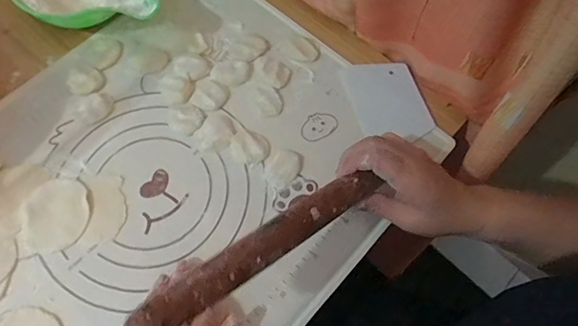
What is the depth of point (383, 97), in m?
0.49
